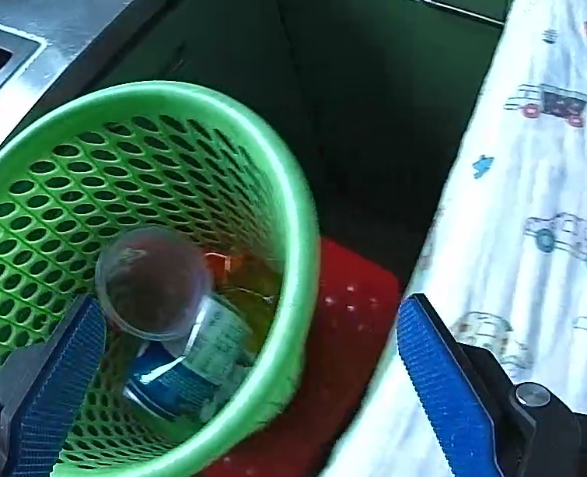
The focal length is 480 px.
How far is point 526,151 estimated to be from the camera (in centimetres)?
24.4

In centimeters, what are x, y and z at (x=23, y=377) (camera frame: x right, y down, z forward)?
(-5.1, 2.9, 8.0)

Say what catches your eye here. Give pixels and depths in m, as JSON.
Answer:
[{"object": "cloth", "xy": [544, 145], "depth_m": 0.243}]

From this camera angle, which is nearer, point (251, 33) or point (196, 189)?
point (196, 189)

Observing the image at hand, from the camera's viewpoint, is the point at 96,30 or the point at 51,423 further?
the point at 96,30

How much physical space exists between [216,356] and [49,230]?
0.172m

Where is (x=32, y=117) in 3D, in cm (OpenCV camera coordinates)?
(-23.4, -10.5, 37.4)

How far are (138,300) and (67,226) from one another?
9.1 centimetres

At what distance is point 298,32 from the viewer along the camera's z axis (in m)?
0.647

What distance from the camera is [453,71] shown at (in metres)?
0.545

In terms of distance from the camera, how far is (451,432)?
8.8 centimetres

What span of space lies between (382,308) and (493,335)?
0.841 feet

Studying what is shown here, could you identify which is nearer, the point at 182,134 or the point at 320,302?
the point at 182,134

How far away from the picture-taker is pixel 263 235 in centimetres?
38.8

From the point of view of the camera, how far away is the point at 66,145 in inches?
12.95

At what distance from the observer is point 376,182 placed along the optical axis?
35.17 inches

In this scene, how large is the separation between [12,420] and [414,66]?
60.8cm

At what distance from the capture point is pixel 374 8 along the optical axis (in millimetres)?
530
